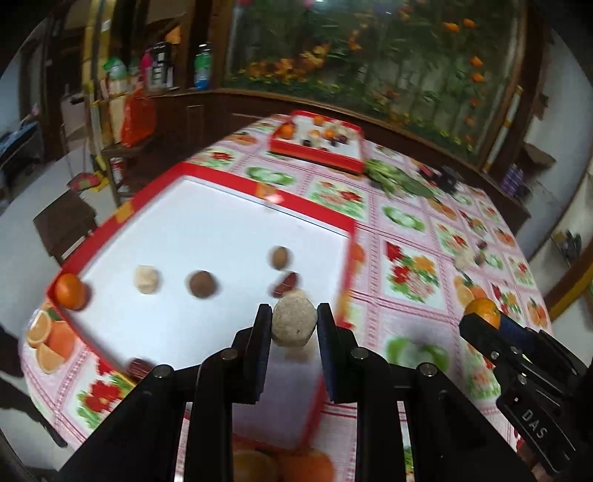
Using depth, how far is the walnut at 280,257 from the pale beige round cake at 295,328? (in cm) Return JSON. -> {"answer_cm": 11.9}
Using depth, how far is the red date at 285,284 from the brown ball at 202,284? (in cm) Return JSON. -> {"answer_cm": 7.5}
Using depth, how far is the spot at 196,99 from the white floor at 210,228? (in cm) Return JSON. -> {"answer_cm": 131.9}
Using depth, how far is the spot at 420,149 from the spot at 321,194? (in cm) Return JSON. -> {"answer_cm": 114.8}
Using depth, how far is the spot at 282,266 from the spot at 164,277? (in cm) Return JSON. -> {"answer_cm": 12.0}
